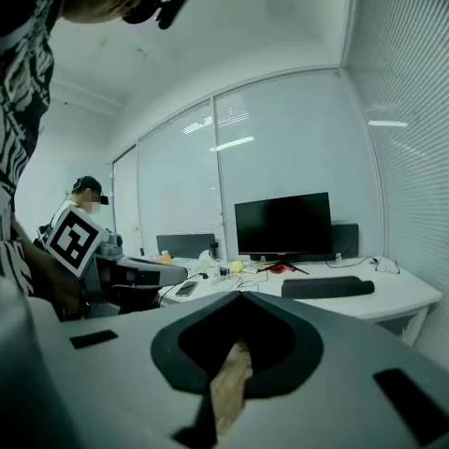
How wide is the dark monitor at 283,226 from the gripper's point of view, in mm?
371

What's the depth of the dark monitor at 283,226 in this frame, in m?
0.869

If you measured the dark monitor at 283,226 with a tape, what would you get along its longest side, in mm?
609

